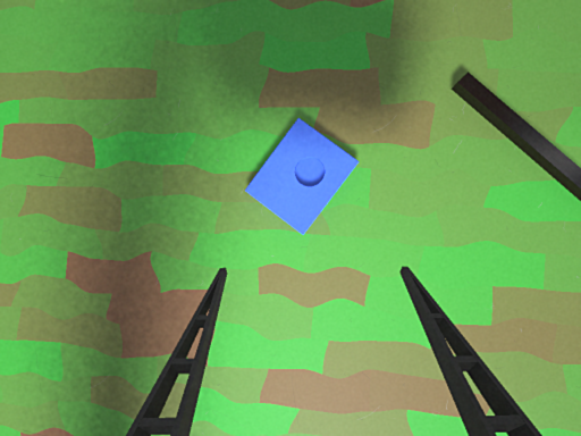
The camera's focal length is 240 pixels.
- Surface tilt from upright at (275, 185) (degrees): 90°
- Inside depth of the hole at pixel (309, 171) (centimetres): 0.4 centimetres
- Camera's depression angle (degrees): 85°
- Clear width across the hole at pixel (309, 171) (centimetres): 2.3 centimetres
